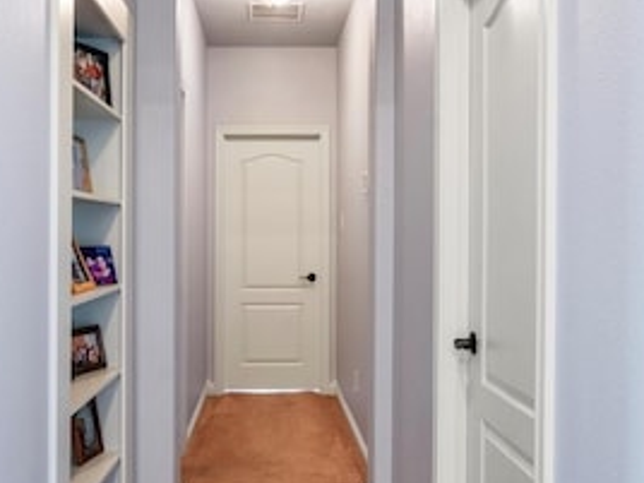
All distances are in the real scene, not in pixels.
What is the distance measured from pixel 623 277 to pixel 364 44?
136 inches

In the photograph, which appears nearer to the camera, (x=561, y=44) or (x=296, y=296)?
(x=561, y=44)

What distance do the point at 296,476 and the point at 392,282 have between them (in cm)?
132

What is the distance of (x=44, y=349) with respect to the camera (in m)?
1.90

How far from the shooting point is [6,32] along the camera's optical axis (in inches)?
62.9

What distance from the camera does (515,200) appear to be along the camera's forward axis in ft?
6.25

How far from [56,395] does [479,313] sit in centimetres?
120

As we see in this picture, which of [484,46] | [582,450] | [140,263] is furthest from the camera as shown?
[140,263]

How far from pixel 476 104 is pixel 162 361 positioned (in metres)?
1.70

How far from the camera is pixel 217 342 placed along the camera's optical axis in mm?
6011

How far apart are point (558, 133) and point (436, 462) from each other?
1.27m

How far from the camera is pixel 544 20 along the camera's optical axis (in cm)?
149

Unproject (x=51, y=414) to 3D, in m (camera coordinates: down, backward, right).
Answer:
(0.45, -1.94, -0.71)

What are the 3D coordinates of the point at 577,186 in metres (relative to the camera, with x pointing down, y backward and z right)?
(-0.10, -1.35, 0.44)

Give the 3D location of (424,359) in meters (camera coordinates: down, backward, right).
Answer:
(0.40, -2.58, 0.34)

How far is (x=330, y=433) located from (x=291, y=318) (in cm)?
144

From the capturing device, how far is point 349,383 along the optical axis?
511cm

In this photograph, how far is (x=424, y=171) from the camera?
8.48 feet

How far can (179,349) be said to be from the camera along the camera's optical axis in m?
3.35

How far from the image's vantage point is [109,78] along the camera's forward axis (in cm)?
282

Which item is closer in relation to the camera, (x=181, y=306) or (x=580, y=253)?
(x=580, y=253)

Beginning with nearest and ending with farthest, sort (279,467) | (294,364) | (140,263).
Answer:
1. (140,263)
2. (279,467)
3. (294,364)

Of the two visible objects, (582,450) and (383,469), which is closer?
(582,450)
